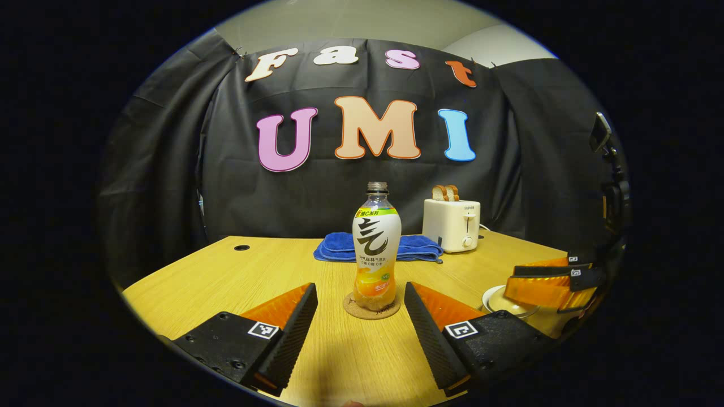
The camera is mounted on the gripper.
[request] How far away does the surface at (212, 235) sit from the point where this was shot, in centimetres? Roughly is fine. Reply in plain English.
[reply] The surface at (212, 235) has a depth from the camera of 56 centimetres.
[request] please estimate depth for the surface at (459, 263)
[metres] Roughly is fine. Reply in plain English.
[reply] The distance between the lens and the surface at (459, 263) is 0.39 metres.
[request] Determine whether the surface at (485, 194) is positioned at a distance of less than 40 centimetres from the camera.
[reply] No
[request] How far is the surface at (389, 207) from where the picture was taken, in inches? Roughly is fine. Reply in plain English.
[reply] The surface at (389, 207) appears at a camera distance of 8 inches.
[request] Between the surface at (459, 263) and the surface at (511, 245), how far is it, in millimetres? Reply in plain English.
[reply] The segment joining the surface at (511, 245) and the surface at (459, 263) has a length of 294 millimetres.
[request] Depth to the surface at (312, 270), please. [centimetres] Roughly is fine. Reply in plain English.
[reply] From the viewpoint of this photo, the surface at (312, 270) is 38 centimetres away.
